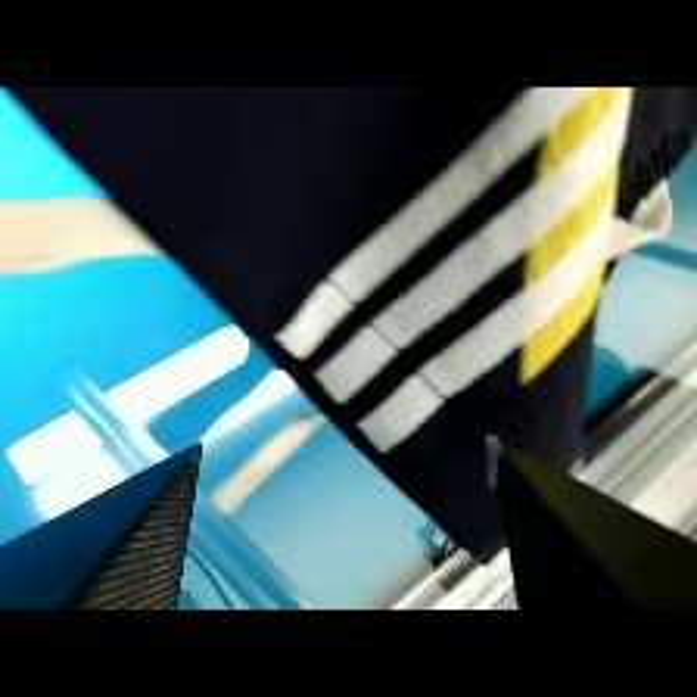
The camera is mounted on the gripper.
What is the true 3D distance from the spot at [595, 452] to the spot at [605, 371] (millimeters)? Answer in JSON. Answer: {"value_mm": 55}
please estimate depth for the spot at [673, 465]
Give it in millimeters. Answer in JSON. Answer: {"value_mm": 438}
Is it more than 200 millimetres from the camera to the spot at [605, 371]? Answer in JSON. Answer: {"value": true}
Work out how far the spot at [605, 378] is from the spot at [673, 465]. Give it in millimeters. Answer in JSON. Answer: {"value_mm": 131}
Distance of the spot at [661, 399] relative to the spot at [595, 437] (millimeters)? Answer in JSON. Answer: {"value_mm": 58}
